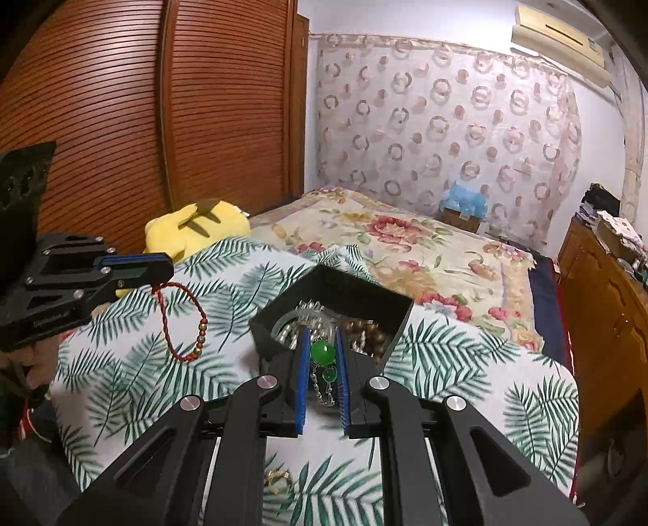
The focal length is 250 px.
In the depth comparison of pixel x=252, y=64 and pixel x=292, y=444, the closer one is pixel x=292, y=444.
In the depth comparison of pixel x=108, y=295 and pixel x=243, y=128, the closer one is pixel x=108, y=295.
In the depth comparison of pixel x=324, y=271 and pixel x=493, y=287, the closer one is pixel x=324, y=271.
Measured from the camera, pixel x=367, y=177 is 2.055 m away.
